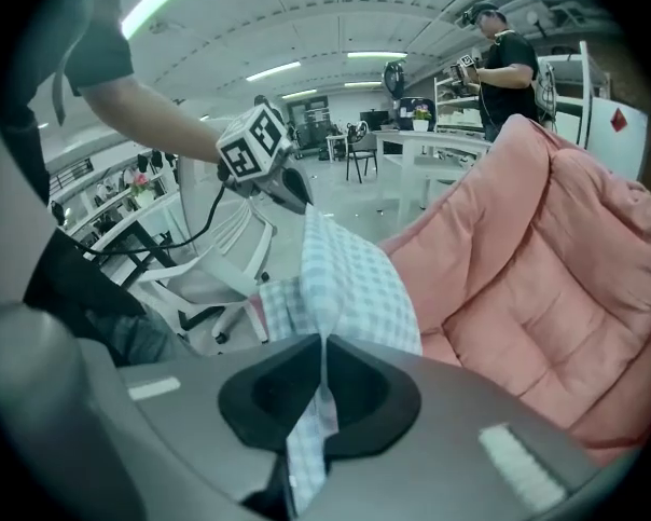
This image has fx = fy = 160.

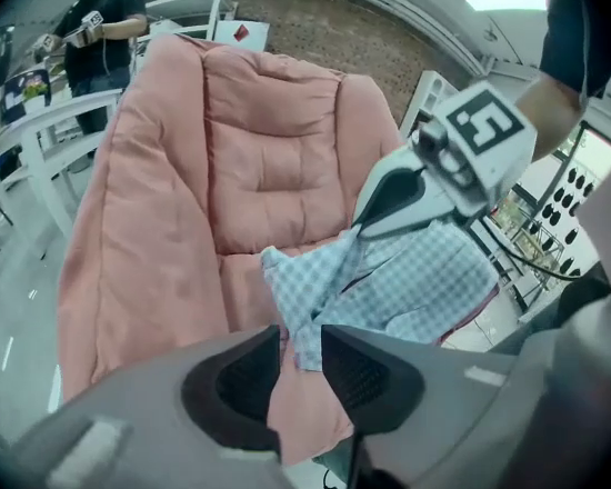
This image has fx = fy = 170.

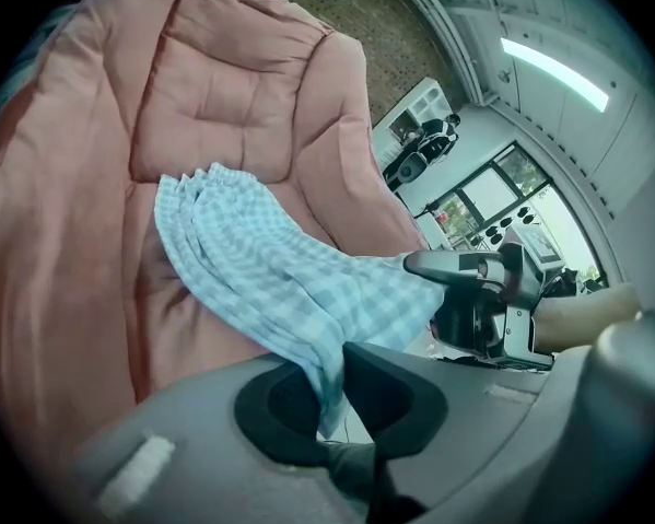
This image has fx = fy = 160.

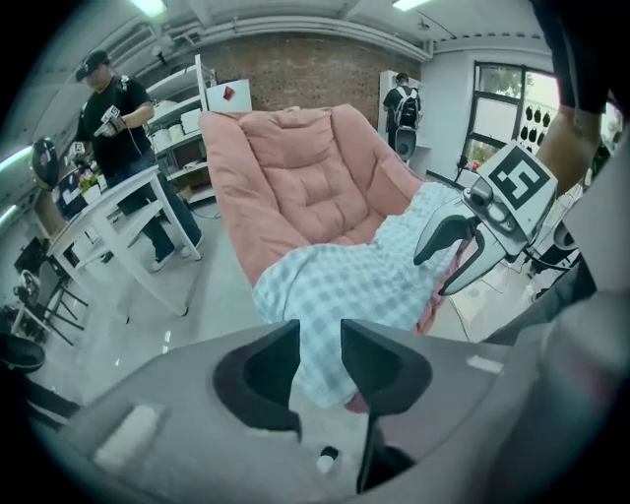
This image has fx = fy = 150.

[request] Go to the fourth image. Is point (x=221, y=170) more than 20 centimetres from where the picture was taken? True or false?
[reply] true
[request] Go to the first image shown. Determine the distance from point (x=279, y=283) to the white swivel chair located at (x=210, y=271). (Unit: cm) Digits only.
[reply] 31.3
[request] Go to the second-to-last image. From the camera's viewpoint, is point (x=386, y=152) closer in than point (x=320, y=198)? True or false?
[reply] false
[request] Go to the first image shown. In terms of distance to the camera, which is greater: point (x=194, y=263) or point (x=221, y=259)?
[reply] point (x=221, y=259)
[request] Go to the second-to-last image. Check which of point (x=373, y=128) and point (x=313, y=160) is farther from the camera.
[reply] point (x=373, y=128)
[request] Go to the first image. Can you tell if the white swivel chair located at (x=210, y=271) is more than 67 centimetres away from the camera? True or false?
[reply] false
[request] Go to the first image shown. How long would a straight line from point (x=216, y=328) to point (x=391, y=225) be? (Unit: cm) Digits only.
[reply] 155.6
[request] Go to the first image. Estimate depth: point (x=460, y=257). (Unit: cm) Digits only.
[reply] 23.3
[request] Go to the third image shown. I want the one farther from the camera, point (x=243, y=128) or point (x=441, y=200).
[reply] point (x=441, y=200)
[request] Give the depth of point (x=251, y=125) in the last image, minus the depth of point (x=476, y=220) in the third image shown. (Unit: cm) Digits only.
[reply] -183.6
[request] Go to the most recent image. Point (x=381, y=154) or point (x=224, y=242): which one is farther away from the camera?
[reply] point (x=224, y=242)
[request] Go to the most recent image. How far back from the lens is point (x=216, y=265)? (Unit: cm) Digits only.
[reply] 101.4
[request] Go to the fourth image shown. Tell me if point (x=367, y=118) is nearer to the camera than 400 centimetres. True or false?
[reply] true
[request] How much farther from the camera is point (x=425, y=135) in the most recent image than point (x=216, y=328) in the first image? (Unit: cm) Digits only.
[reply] 147.1
